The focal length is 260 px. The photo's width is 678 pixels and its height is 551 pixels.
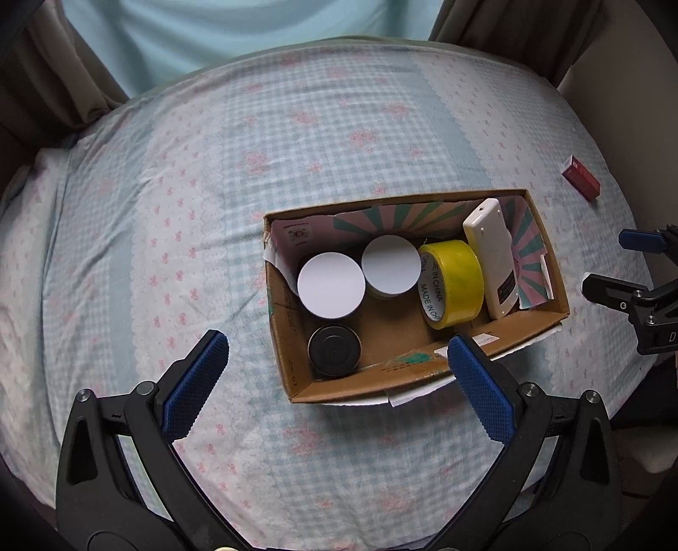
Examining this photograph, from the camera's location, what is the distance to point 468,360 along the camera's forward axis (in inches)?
3.53

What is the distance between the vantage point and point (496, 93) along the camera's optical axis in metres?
0.466

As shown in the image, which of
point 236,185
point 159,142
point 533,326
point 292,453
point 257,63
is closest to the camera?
point 533,326

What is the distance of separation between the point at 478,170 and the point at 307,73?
395 mm

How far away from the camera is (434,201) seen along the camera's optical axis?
0.263 m

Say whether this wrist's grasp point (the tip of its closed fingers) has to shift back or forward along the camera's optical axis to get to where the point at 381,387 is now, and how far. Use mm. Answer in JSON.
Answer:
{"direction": "forward", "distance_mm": 66}

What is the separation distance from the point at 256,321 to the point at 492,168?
1.491ft

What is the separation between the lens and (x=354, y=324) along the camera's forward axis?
0.309 meters

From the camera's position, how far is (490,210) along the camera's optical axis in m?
0.243

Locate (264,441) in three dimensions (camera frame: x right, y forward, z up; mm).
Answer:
(-94, 260, -229)

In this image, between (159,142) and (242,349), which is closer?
(242,349)

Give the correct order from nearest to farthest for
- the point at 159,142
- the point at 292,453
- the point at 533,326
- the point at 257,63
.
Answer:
the point at 533,326 < the point at 292,453 < the point at 159,142 < the point at 257,63

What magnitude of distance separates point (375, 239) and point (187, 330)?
10.73 inches

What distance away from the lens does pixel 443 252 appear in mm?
250

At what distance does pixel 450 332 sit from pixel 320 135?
35.7 cm

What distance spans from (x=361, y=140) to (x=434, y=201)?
0.199 metres

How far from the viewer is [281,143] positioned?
0.391 meters

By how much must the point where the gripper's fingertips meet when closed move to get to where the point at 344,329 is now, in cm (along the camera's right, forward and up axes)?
(0.5, 13.0, -3.6)

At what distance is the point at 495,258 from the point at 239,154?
40.4cm

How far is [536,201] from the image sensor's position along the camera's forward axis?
14.83 inches

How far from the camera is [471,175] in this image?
381 mm

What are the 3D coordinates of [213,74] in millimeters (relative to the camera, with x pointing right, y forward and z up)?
(-291, 439, 428)

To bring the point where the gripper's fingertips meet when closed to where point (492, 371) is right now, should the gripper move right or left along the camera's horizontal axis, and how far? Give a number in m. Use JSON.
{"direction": "right", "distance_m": 0.056}

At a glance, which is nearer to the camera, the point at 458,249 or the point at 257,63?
the point at 458,249

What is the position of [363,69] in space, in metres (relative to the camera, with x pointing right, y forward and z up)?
(0.053, 0.459, 0.415)

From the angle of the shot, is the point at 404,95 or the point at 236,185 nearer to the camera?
the point at 236,185

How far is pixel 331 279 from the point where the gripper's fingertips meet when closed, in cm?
13.9
